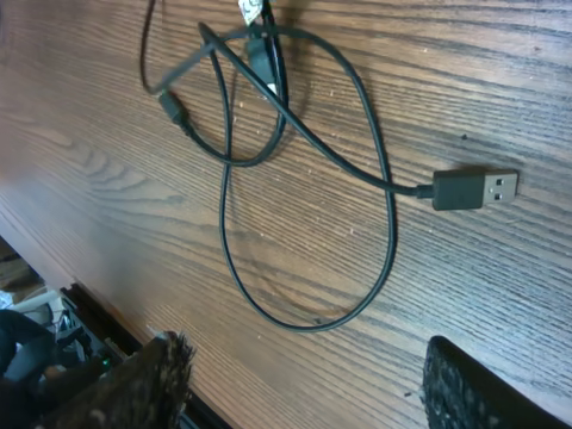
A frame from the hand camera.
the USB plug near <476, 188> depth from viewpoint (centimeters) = 14.2
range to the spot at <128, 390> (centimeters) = 6.7
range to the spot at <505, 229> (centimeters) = 15.0
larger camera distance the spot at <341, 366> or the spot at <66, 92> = spot at <66, 92>
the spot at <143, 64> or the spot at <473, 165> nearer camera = spot at <473, 165>
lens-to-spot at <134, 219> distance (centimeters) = 36.3
